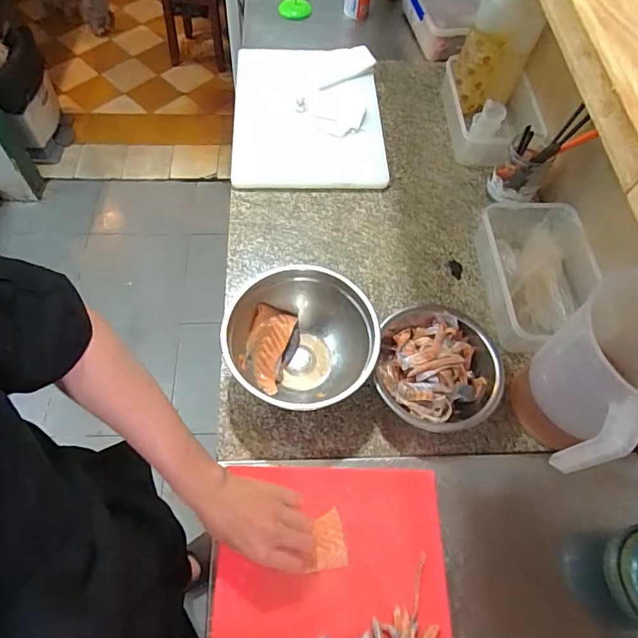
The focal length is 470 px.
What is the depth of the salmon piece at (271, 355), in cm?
70.2
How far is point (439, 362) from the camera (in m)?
0.64
